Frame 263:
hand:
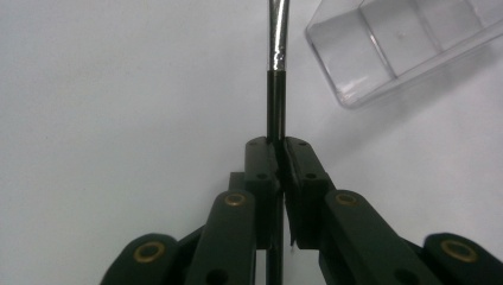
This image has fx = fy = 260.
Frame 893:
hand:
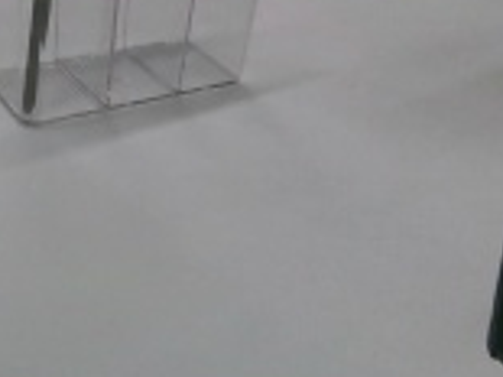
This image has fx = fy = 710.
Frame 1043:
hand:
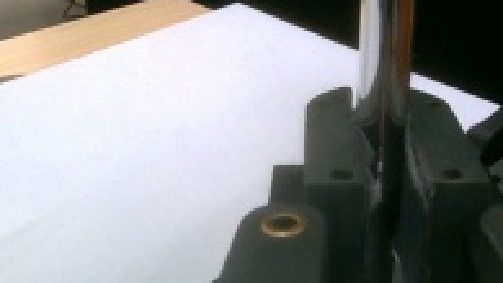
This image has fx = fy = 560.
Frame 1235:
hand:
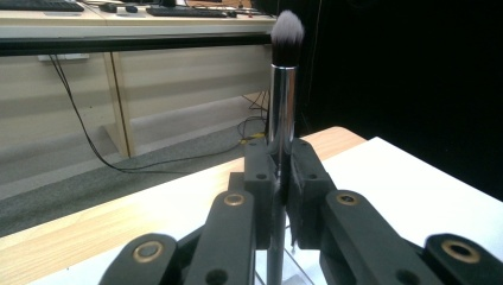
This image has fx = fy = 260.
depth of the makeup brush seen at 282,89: 8.0 cm
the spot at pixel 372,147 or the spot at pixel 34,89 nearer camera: the spot at pixel 372,147
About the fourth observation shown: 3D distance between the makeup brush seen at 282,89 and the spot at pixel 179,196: 35.7 cm
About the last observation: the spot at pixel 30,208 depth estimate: 114.4 cm
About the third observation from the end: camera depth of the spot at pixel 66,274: 23.8 cm
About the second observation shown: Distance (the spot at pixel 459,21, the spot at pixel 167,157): 28.0 cm
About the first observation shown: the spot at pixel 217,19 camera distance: 15.1 cm
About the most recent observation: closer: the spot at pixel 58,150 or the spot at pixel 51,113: the spot at pixel 51,113
